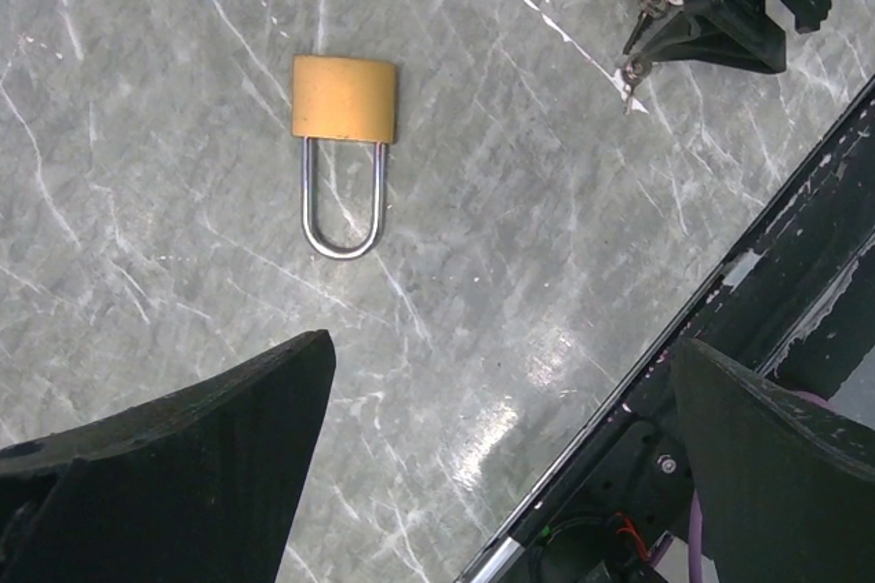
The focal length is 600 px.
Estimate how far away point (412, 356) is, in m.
0.37
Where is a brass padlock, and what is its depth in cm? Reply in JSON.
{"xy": [343, 88], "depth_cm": 33.0}
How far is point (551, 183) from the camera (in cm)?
37.2
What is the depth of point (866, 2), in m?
0.39
